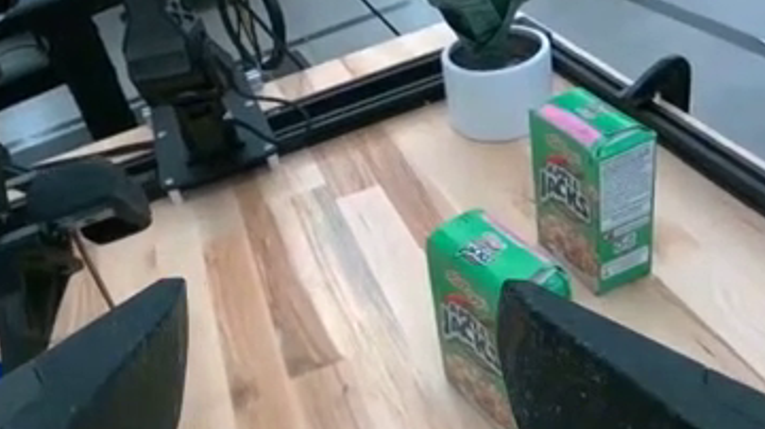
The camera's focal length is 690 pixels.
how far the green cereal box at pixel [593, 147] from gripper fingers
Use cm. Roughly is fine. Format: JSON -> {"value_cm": 36}
